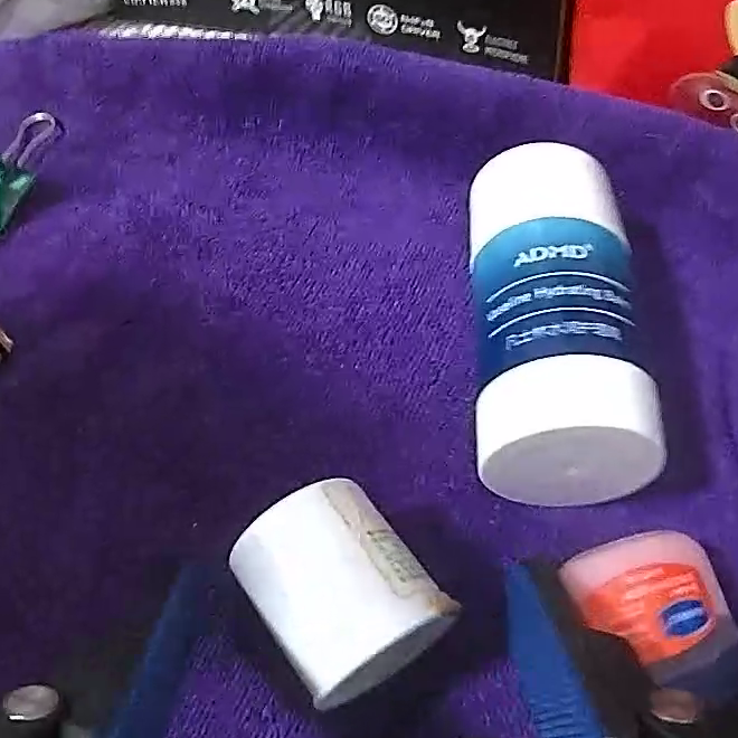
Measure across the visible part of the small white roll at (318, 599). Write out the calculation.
Actual span ≈ 2.7 cm
Opposite edges: (270, 632), (403, 543)
Span in the image = sqrt((403 - 270)^2 + (632 - 543)^2) = 160 px
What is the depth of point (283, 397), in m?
0.157
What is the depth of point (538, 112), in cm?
16.1
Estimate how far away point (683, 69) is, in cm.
16.4
